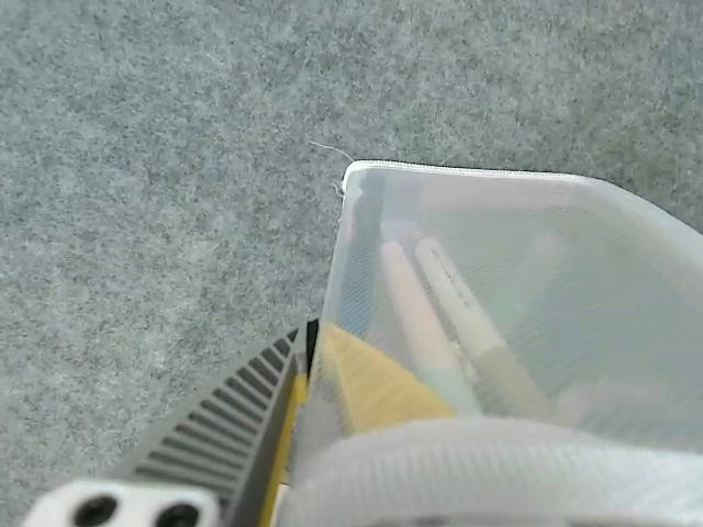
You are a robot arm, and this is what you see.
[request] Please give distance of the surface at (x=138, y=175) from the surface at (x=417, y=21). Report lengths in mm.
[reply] Around 158 mm
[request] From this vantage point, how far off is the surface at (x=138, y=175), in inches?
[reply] Around 9.7 in
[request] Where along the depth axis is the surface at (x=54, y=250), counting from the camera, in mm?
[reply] Around 249 mm
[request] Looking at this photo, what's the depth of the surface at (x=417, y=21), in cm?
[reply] Around 24.9 cm
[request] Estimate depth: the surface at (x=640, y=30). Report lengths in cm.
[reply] Around 26.0 cm
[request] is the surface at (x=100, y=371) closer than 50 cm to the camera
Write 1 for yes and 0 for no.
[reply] 1
